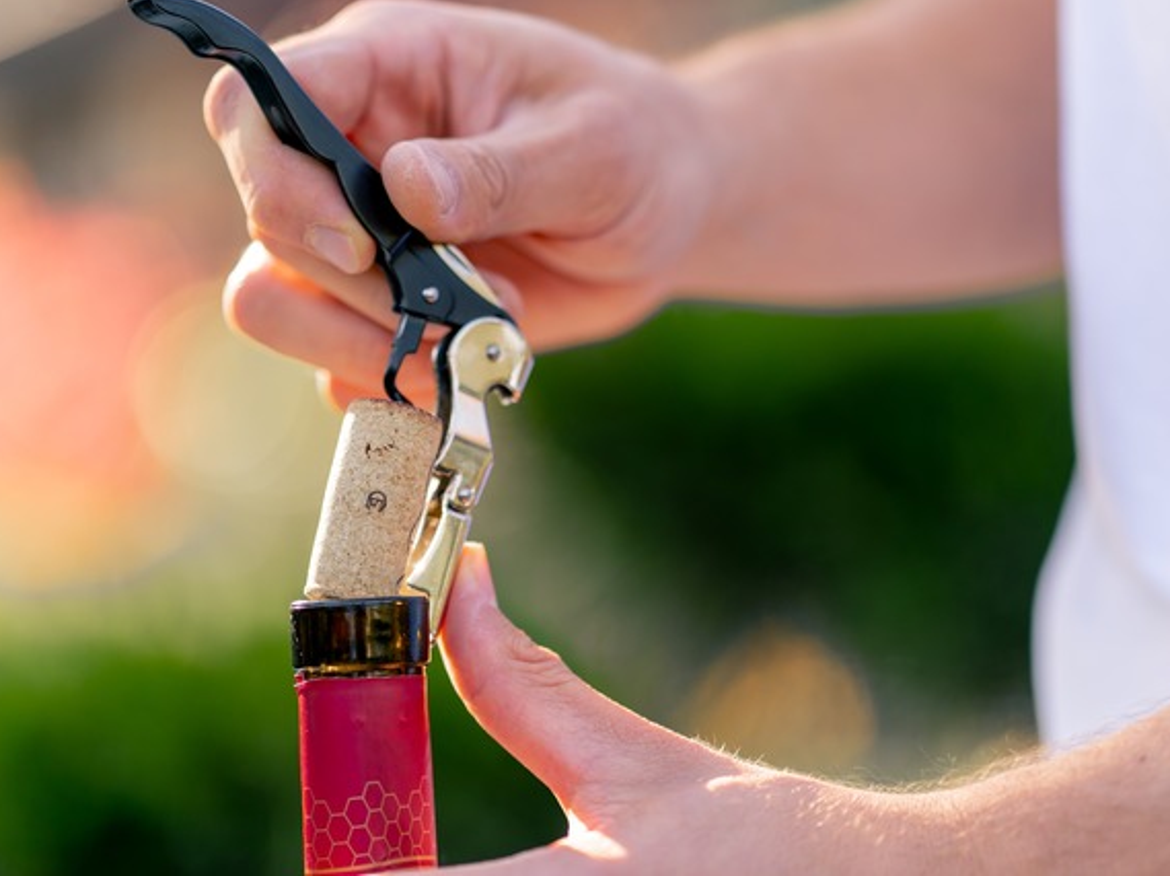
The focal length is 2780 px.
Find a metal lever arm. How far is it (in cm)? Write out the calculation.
Position in the image: (465, 445)
Edge pixels: (432, 630), (494, 317)
Size in the image = sqrt((494 - 432)^2 + (630 - 317)^2) = 319 px
Actual size ≈ 6.9 cm
Distance from the camera = focal length * actual size / size in the image = 2780 * 6.9 / 319 = 60.1 cm
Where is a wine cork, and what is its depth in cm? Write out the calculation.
Position in the image: (373, 500)
Edge pixels: (344, 597), (401, 404)
Size in the image = sqrt((401 - 344)^2 + (597 - 404)^2) = 201 px
Actual size ≈ 4.1 cm
Distance from the camera = focal length * actual size / size in the image = 2780 * 4.1 / 201 = 56.7 cm
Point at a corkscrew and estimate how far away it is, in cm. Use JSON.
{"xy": [412, 282], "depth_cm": 61.2}
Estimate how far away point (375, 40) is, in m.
0.674
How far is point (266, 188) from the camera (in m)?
0.616
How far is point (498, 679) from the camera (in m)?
0.566
